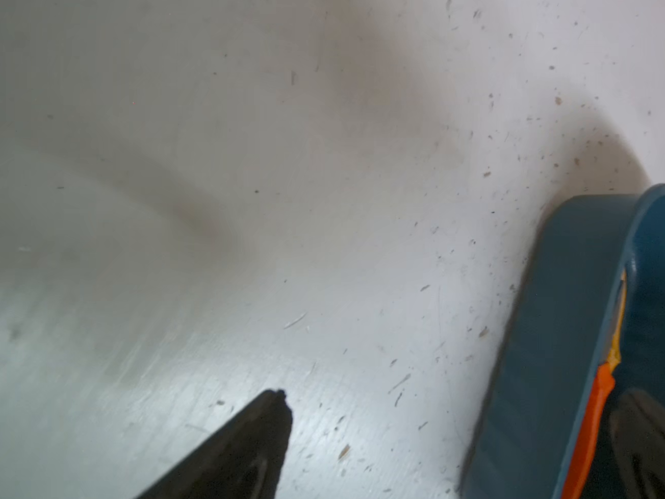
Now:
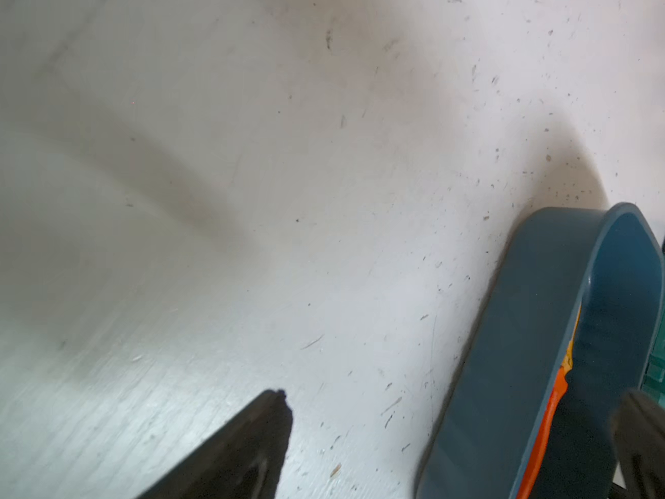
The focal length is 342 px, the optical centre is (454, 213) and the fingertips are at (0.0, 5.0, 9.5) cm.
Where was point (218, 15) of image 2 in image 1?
out of view
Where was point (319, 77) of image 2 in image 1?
[256, 29]
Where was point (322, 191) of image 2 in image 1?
[281, 158]
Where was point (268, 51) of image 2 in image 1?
[190, 4]
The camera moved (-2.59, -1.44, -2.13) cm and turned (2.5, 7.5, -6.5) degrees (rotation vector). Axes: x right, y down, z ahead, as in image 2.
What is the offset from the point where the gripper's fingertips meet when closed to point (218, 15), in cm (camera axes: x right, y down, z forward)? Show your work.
Match in image 1: out of view, so can't triangulate
Depth ≈ 11.4 cm
Right of the camera ≈ -7.9 cm
Down from the camera ≈ -6.2 cm
From the fingertips = (right, down, depth) - fingertips = (-7.9, -6.2, 11.4) - (0.0, 5.0, 9.5) = (-7.9, -11.2, 1.9) cm
Between the fingers? no
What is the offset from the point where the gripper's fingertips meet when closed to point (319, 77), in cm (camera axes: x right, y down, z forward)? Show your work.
Match in image 1: (256, 29)
Lens distortion: small
Without the rotation = (256, 29) rotated by (-2.5, -7.5, 6.5) degrees = (221, 8)
Parallax in x = 221 - 319 = -98 px
Pixels from centre = 221 - 454 = -233 px
Depth = (focal length · move right - pixels from centre · move ahead) / parallax = (342 · (-2.59) - (-233) · (-2.13)) / (-98) = (-885.78 - 496.29) / (-98) = -1382.07 / (-98) = 14.1 cm
Right of the camera ≈ -5.6 cm
Down from the camera ≈ -5.2 cm
From the fingertips = (right, down, depth) - fingertips = (-5.6, -5.2, 14.1) - (0.0, 5.0, 9.5) = (-5.6, -10.2, 4.6) cm
Between the fingers? no
